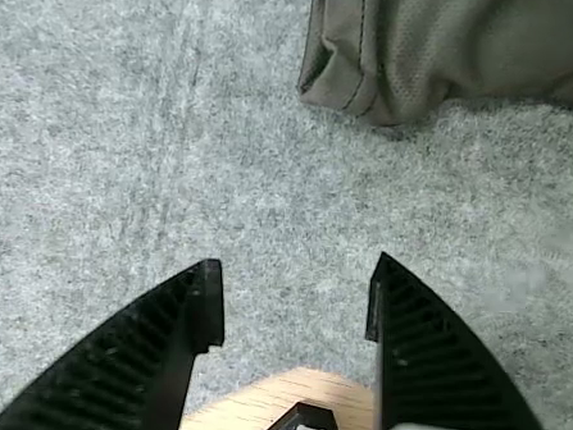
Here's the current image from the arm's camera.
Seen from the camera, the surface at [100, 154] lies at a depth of 19.2 centimetres.
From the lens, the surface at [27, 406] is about 8.2 centimetres away.
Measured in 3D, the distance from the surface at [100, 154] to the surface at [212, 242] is 4.8 centimetres.
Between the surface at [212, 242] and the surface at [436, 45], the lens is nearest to the surface at [436, 45].
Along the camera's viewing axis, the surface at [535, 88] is 17.6 centimetres out.
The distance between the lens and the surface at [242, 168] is 19.2 centimetres.
